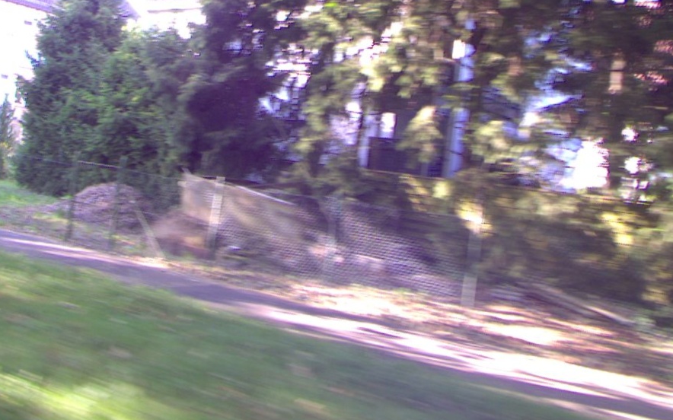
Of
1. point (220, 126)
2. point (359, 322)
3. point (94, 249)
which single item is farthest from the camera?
point (220, 126)

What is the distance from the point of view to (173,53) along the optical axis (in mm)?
21849

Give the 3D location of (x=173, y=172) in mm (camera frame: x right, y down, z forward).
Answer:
(-4537, -1002, 20534)

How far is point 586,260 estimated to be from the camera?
12868 mm

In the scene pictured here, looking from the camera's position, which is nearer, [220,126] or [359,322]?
[359,322]

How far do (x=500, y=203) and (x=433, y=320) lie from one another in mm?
4536

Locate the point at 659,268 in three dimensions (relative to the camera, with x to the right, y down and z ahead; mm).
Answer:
(4950, 861, 12040)

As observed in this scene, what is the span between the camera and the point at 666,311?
1195 cm

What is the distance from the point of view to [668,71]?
13.5m

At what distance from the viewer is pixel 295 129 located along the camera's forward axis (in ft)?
61.4

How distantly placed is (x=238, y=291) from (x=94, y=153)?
42.8 feet

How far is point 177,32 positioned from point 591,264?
1416 centimetres

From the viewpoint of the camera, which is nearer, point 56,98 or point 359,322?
point 359,322

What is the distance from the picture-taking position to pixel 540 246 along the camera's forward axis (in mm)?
13534

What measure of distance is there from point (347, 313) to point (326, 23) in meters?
7.95

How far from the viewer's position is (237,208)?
47.6 ft

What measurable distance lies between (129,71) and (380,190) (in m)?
9.96

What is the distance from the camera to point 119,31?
2538 cm

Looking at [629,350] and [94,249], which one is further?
[94,249]

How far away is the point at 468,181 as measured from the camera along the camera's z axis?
15.0 m

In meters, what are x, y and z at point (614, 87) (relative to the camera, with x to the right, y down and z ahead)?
(5.26, -2.26, 14.67)

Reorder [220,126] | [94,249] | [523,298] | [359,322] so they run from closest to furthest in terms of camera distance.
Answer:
[359,322] < [523,298] < [94,249] < [220,126]

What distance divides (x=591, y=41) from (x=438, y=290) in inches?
179
